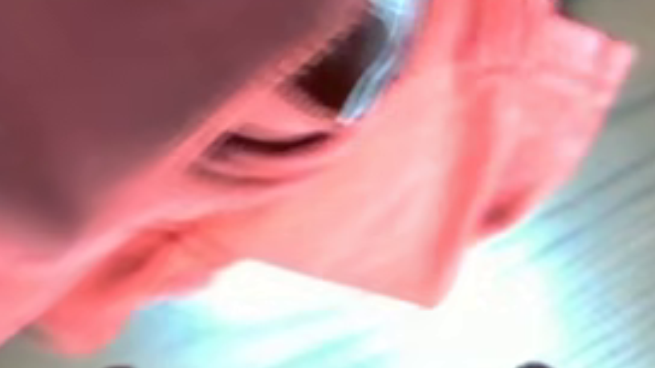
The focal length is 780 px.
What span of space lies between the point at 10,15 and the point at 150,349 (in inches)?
6.20

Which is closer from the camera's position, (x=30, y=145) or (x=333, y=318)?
(x=30, y=145)

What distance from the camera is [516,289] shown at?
273mm

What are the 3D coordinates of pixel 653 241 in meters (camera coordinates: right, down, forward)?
(0.114, 0.020, 0.274)

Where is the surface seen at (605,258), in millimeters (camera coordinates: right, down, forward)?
(96, 26, 274)

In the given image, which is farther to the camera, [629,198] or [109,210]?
[629,198]

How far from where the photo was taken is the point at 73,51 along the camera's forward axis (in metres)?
0.122

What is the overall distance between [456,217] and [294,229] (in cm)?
4.3

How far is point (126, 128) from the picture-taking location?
0.119 meters

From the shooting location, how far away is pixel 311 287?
0.260m

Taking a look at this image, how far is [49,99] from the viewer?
122 millimetres

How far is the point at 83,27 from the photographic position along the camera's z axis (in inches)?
4.82

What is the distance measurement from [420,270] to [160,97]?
0.388ft

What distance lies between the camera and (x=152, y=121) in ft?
0.387

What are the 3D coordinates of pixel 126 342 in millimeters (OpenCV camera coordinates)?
(-65, 51, 257)

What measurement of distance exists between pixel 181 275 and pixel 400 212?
0.060 metres

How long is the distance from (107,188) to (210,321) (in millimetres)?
147

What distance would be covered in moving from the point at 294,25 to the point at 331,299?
0.158 metres

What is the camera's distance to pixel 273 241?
203 millimetres

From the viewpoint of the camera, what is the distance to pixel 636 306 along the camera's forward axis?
0.932 ft

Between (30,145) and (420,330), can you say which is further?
(420,330)
